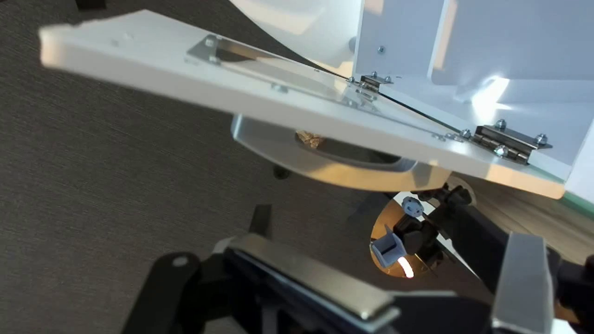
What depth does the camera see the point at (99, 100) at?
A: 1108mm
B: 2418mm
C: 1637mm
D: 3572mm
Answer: A
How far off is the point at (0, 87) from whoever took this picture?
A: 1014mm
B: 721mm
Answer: A
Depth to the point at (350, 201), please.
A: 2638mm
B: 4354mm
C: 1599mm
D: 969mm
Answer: C
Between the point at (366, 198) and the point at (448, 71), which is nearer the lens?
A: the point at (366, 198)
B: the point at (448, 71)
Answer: B
